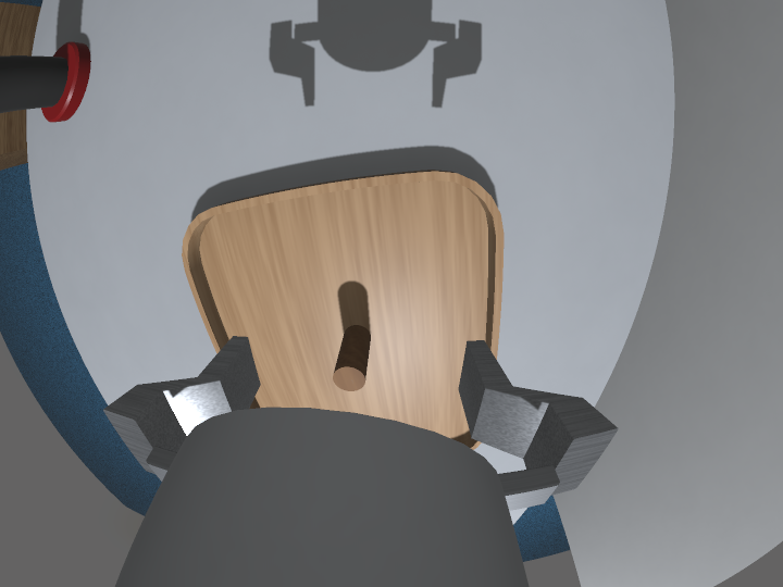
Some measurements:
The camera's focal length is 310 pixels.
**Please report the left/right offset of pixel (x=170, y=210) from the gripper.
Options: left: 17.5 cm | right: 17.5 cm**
left: 17.5 cm

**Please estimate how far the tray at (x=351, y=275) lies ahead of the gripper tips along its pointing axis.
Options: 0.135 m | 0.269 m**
0.135 m

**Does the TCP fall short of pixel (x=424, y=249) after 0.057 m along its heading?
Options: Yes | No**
Yes

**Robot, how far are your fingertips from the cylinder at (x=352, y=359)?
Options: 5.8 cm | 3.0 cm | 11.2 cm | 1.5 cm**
11.2 cm

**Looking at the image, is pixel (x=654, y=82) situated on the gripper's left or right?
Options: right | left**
right

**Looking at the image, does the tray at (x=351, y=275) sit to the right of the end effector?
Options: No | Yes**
No

